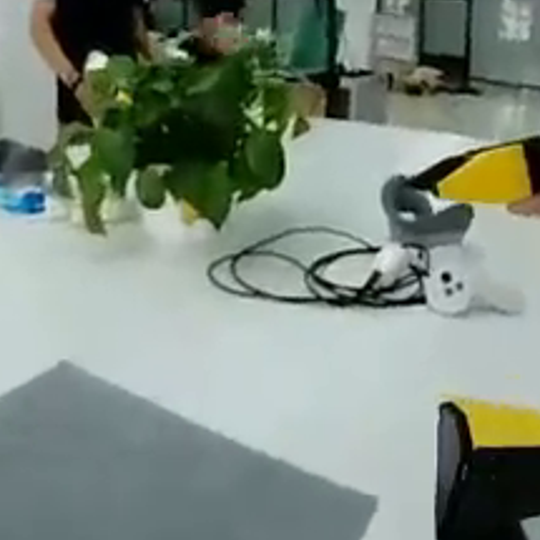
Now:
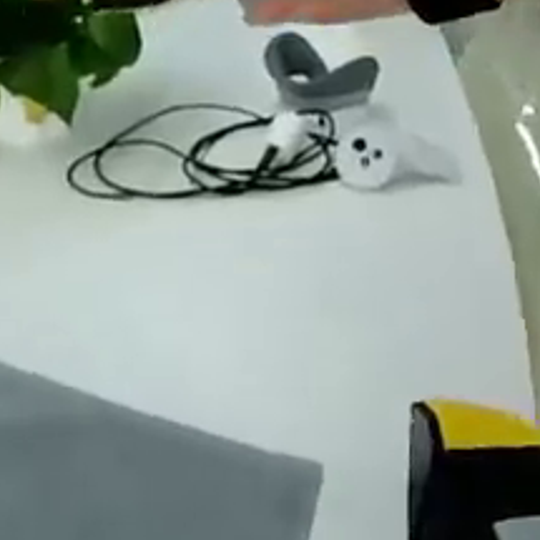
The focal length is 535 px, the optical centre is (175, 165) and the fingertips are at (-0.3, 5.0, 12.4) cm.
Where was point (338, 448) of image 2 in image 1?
[394, 489]
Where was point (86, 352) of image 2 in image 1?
[214, 404]
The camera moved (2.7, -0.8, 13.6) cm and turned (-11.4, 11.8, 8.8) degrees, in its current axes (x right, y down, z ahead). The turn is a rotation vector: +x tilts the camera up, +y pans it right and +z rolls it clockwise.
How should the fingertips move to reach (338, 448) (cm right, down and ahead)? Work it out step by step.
In image 1: (394, 489)
Lens distortion: too large to triangulate
Estimated depth ≈ 27.1 cm
Right of the camera ≈ 9.5 cm
Down from the camera ≈ 16.5 cm
Offset = (right, down, depth) - fingertips = (9.5, 16.5, 27.1) - (-0.3, 5.0, 12.4) = (9.8, 11.5, 14.7) cm
Between the fingers? no
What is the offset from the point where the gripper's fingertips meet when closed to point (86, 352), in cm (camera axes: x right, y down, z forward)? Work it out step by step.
In image 1: (214, 404)
Lens distortion: too large to triangulate
Estimated depth ≈ 36.0 cm
Right of the camera ≈ -6.3 cm
Down from the camera ≈ 13.3 cm
Offset = (right, down, depth) - fingertips = (-6.3, 13.3, 36.0) - (-0.3, 5.0, 12.4) = (-6.0, 8.3, 23.6) cm
Between the fingers? no
